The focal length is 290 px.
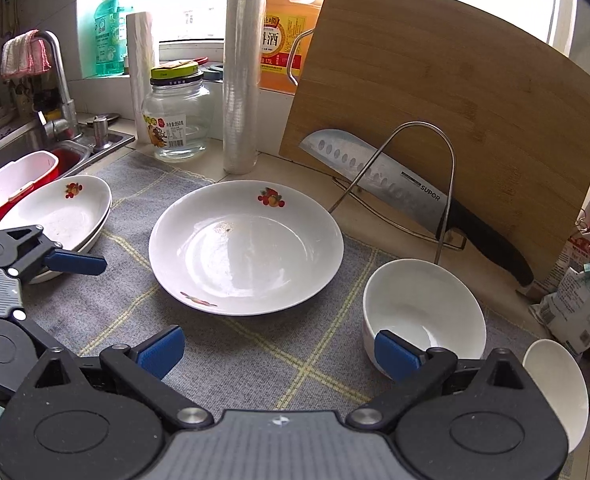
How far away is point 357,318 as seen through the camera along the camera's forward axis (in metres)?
0.25

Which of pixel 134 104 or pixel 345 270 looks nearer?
pixel 345 270

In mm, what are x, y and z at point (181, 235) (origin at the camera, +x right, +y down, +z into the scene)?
(-114, -6, 282)

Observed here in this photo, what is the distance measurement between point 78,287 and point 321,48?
356 millimetres

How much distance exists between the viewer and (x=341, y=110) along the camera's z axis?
293mm

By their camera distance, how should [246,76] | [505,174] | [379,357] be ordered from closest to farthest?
[379,357] < [505,174] < [246,76]

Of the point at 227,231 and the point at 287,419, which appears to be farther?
the point at 227,231

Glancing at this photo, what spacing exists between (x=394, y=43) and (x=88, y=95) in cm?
76.1

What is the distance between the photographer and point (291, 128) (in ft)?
1.07

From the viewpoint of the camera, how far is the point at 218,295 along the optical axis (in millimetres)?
244

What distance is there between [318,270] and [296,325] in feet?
0.17

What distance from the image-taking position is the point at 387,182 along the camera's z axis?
291mm

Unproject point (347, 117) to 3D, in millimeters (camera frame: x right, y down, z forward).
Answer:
(57, -131, 293)

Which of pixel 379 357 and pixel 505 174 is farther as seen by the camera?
pixel 505 174

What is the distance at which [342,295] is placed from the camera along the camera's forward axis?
267mm

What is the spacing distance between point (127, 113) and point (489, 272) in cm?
75.3

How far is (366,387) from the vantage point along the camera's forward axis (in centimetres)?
20.2

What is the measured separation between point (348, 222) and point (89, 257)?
275mm

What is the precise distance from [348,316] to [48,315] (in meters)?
0.28

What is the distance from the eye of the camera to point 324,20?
26.5 cm

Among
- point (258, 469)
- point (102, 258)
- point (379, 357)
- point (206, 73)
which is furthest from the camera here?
point (206, 73)

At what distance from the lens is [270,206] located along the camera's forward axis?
1.088 feet

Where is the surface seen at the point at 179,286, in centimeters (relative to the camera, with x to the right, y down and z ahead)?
(-9.5, 3.7, 22.9)
